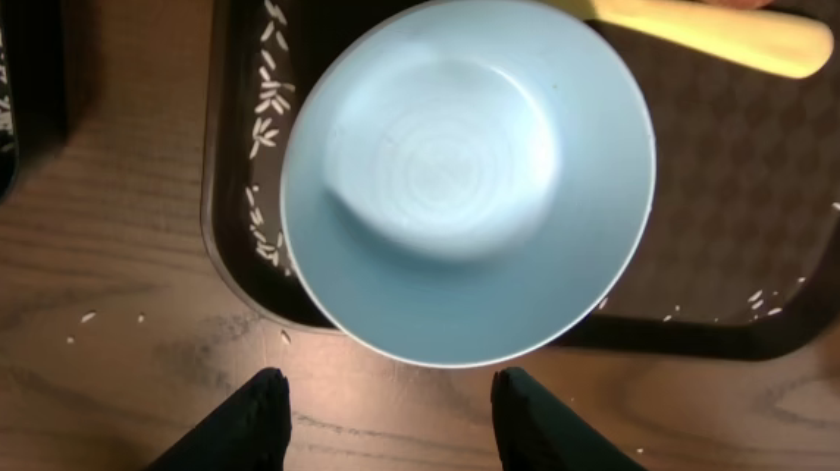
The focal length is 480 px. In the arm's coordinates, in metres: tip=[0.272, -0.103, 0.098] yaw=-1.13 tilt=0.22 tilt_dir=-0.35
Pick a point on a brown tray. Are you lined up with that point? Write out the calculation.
Brown tray: at (751, 232)
Spot straight below the gripper: (348, 244)
Offset right in the picture ≈ 0.188 m
Offset up in the picture ≈ -0.007 m, ignoring height (the point only appears above the landing spot because of the viewpoint)
Picture right, in the arm's axes = (cos(yaw), sin(yaw)) = (cos(-1.13), sin(-1.13)) = (0.427, -0.904)
Picture up, in the arm's axes = (-sin(yaw), cos(yaw)) = (0.904, 0.427)
Move = offset right × picture right + offset up × picture up = 0.188 × (0.427, -0.904) + (-0.007) × (0.904, 0.427) = (0.074, -0.173) m
Goal = tip + move = (0.272, -0.103) + (0.074, -0.173) = (0.346, -0.276) m
Length of the move = √(0.074² + (-0.173)²) = 0.188 m
Lined up (within 0.02 m)? 0.188 ≥ 0.02, so no
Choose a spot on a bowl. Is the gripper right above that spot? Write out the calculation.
Bowl: at (469, 163)
Spot straight below the gripper: (348, 244)
Offset right in the picture ≈ 0.049 m
Offset up in the picture ≈ 0.028 m
Picture right, in the arm's axes = (cos(yaw), sin(yaw)) = (cos(-1.13), sin(-1.13)) = (0.427, -0.904)
Picture up, in the arm's axes = (-sin(yaw), cos(yaw)) = (0.904, 0.427)
Move = offset right × picture right + offset up × picture up = 0.049 × (0.427, -0.904) + 0.028 × (0.904, 0.427) = (0.046, -0.032) m
Goal = tip + move = (0.272, -0.103) + (0.046, -0.032) = (0.318, -0.135) m
Length of the move = √(0.046² + (-0.032)²) = 0.056 m
Lined up (within 0.02 m)? 0.056 ≥ 0.02, so no
